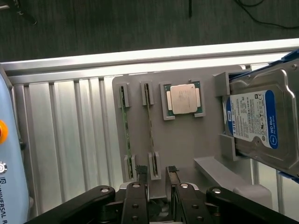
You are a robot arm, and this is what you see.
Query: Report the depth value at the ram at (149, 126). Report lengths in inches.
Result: 11.2 in
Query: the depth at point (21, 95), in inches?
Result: 11.4 in
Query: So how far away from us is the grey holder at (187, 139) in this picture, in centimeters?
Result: 29.1 cm
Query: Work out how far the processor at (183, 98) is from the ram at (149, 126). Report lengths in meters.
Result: 0.067 m
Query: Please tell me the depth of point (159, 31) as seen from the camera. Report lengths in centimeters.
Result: 113.6 cm
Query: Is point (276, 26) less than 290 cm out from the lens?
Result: yep
